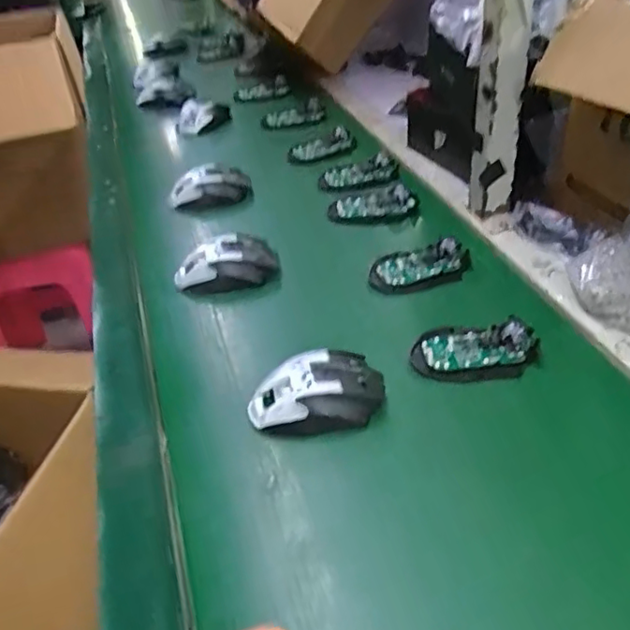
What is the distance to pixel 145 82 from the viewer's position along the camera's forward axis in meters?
1.28

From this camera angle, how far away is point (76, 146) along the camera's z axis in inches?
45.85

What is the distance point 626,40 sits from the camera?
0.53m

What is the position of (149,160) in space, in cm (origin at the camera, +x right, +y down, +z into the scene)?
(-30.5, -28.5, 114.8)

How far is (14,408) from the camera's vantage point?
0.82 m

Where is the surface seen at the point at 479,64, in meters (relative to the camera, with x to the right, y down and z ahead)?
(0.185, -0.282, 0.689)

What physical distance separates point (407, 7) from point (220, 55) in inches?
18.50

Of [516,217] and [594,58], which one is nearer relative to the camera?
[594,58]

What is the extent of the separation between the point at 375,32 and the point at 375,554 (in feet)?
3.77

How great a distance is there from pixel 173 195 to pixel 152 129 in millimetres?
364

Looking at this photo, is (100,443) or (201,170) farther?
(201,170)

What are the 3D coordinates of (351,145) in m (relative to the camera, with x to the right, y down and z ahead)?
(0.058, -0.269, 0.980)

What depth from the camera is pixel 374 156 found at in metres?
0.89

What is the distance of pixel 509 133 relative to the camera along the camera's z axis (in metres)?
0.70

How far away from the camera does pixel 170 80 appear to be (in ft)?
4.10

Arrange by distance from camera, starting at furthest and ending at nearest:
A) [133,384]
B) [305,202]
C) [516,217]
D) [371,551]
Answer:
[305,202] > [516,217] > [133,384] > [371,551]

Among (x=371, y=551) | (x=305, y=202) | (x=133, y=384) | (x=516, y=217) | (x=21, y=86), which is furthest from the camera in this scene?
(x=21, y=86)

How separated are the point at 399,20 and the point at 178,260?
0.92 metres

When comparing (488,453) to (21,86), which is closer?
(488,453)

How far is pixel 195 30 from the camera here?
5.398ft

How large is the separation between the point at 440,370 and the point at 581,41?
341 millimetres

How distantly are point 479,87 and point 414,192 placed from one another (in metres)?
0.16

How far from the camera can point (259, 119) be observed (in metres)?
1.15
